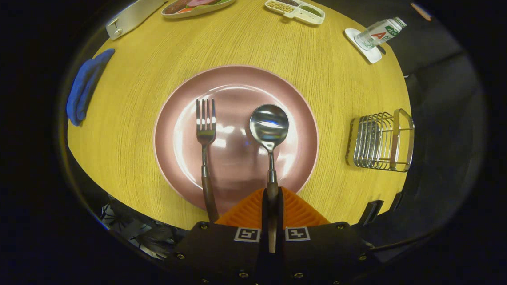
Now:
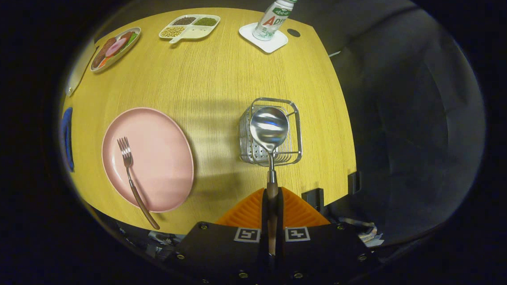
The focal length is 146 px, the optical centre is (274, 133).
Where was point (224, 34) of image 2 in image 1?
[331, 30]
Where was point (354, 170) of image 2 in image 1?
[401, 190]
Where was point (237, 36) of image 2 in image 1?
[343, 36]
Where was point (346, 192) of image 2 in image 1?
[389, 207]
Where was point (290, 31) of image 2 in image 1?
[379, 47]
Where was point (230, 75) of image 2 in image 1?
[345, 72]
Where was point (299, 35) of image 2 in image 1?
[385, 52]
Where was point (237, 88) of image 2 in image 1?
[351, 88]
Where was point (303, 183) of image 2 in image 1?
[373, 193]
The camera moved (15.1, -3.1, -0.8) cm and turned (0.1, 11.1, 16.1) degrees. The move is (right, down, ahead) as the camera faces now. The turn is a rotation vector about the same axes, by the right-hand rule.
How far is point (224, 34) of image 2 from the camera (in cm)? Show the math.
Match in image 1: (331, 30)
Lens distortion: too large to triangulate
Estimated depth ~ 30.5 cm
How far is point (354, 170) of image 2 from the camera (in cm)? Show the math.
Match in image 1: (401, 190)
Lens distortion: too large to triangulate
Estimated depth ~ 39.9 cm
